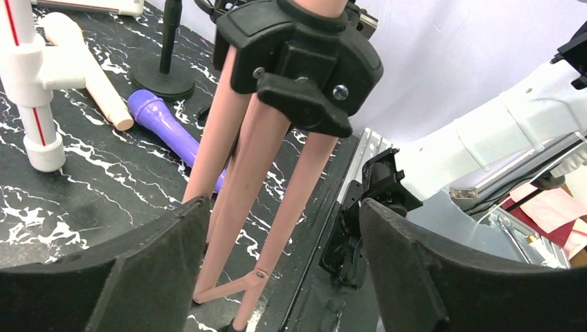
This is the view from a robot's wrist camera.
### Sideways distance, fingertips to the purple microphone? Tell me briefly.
The TCP must translate sideways to align with the purple microphone, by 19.8 cm left.

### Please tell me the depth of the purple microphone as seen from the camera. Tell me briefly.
From the viewpoint of this photo, the purple microphone is 42.5 cm away.

